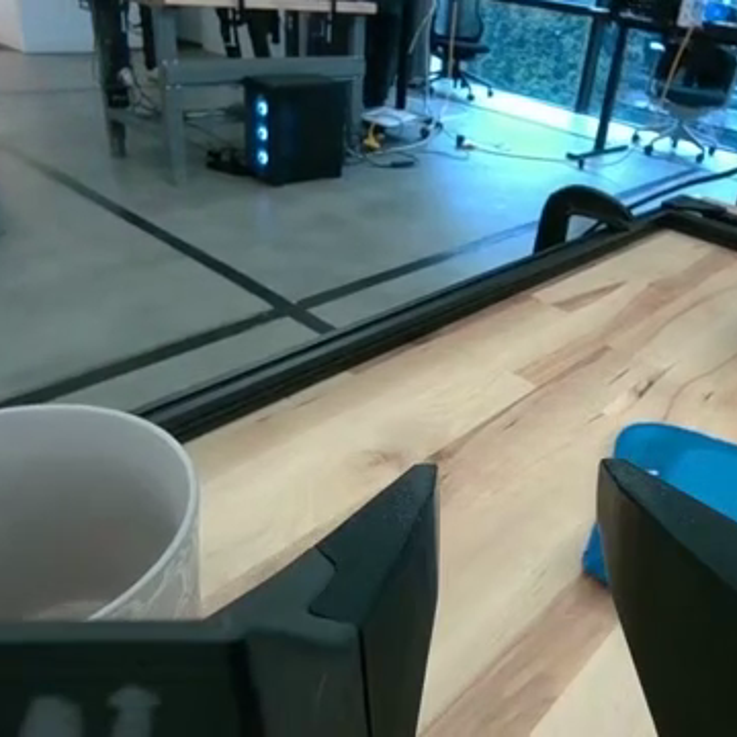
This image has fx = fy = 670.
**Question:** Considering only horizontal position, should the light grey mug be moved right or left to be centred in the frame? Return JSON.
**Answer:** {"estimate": "right"}

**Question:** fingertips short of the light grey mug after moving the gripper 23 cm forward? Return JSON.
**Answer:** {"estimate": false}

